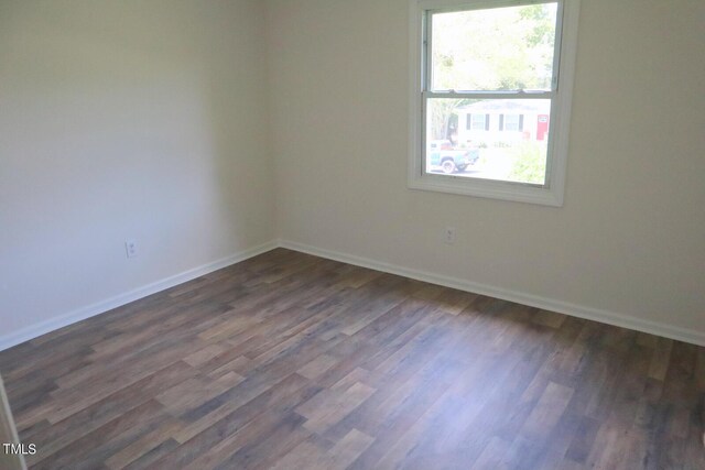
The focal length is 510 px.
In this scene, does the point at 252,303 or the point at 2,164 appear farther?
the point at 252,303

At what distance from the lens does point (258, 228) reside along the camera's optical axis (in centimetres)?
451

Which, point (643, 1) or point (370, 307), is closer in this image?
point (643, 1)

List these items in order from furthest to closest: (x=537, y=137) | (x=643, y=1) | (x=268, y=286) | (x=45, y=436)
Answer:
1. (x=268, y=286)
2. (x=537, y=137)
3. (x=643, y=1)
4. (x=45, y=436)

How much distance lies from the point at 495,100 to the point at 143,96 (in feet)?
7.69

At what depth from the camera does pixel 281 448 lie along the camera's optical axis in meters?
2.13

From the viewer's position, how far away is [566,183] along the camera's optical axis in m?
3.09

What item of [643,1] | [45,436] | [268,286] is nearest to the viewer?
[45,436]

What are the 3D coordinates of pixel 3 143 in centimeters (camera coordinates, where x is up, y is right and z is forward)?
(51, -195, 283)

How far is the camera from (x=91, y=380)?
265cm

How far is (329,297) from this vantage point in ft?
11.8

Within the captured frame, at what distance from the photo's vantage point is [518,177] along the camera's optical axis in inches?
131

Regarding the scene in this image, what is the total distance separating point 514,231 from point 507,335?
731 mm

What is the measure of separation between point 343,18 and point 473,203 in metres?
1.68

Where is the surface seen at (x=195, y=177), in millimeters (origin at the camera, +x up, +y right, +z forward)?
(440, -1206, 3895)

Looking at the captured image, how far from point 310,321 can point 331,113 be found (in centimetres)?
172

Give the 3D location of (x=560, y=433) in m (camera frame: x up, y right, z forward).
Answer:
(-0.86, 0.90, 2.19)

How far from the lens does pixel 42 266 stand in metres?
3.09

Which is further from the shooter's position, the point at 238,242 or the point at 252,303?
the point at 238,242

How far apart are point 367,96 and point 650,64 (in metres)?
1.85

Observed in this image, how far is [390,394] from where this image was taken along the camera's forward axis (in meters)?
2.48

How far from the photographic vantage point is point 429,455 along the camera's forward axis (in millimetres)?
2080

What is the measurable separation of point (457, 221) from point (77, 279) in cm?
258
